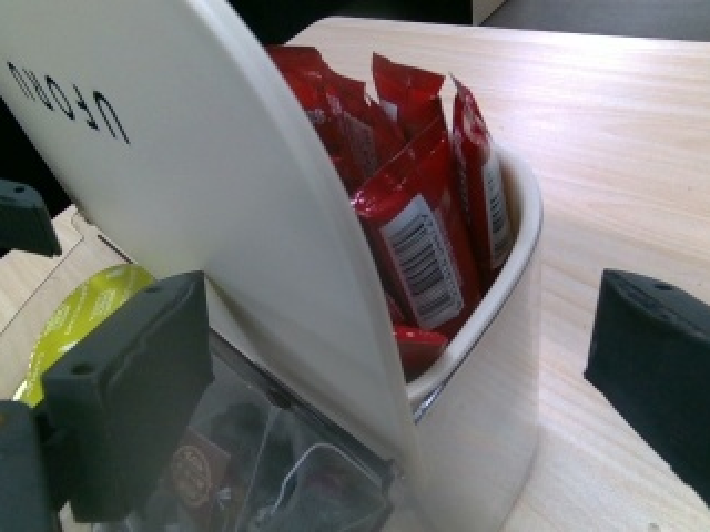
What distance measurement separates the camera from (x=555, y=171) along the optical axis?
0.985ft

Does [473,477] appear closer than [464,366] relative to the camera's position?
No

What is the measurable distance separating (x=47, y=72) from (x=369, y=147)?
73 millimetres

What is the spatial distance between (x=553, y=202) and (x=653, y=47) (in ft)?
0.577

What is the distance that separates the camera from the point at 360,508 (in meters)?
0.103

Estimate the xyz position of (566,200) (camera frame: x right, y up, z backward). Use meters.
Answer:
(0.125, 0.039, -0.282)

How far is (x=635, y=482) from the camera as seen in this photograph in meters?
0.182

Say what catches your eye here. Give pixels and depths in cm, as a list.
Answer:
- red sachets [422,187]: 9.7 cm
- cream divider [225,200]: 7.3 cm

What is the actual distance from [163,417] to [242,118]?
0.048m

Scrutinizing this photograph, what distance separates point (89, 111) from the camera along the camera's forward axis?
92 mm

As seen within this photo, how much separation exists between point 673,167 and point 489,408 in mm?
236

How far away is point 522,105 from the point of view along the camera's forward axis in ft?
1.165

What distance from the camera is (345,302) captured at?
6.5cm

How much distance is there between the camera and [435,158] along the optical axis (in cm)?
9.9

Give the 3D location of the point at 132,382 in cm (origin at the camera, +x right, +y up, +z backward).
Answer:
(-3.1, -1.6, -6.6)

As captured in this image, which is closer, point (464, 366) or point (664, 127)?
point (464, 366)

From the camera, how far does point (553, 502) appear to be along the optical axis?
0.609 ft

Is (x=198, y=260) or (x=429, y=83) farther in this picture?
(x=429, y=83)
